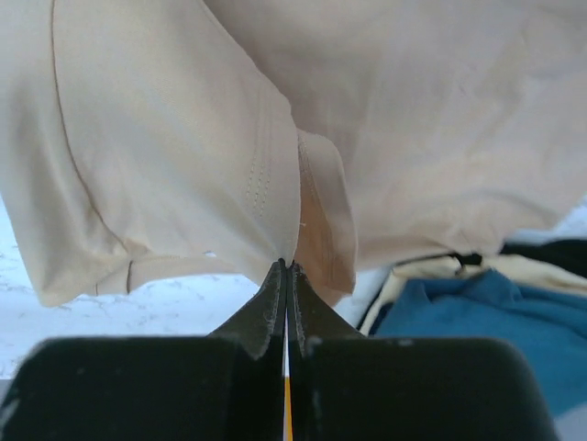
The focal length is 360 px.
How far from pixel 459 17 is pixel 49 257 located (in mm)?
323

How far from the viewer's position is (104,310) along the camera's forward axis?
34.5 centimetres

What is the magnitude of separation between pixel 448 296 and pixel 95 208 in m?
0.275

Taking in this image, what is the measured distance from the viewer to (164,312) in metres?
0.359

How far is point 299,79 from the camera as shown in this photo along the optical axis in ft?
0.713

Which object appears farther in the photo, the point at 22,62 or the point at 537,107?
the point at 537,107

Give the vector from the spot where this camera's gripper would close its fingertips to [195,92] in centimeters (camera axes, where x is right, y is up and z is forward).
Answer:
(-4.6, 8.5, 2.8)

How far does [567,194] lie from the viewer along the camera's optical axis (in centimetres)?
31.2

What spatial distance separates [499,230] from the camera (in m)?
0.318

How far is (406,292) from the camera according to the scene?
11.39 inches

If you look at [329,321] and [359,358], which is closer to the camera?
[359,358]

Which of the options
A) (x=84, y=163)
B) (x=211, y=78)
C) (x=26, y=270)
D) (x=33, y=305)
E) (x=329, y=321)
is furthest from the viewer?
(x=33, y=305)

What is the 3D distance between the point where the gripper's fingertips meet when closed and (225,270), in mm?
188

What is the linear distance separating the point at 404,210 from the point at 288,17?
0.584 feet

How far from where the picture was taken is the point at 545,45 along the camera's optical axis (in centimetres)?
22.1

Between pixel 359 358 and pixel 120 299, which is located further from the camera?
pixel 120 299

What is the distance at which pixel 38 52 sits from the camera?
19.0 cm

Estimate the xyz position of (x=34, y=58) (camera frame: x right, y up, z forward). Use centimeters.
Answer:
(-13.9, 8.8, 19.2)

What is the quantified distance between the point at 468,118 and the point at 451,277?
0.436 ft

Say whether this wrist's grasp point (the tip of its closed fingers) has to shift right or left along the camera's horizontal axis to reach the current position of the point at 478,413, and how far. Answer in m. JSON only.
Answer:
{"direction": "right", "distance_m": 0.017}

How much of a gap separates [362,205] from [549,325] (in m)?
0.177

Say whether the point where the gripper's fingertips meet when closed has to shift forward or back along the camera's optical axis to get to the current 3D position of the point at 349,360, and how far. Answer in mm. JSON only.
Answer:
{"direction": "back", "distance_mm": 117}

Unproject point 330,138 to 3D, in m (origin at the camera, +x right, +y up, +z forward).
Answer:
(0.027, 0.057, 0.247)

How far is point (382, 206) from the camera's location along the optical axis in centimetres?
29.5

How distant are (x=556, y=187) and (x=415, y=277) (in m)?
0.143

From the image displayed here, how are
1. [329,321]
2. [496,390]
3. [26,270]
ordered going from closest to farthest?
[496,390]
[329,321]
[26,270]

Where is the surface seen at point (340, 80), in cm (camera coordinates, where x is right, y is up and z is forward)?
(3.0, 8.7, 22.1)
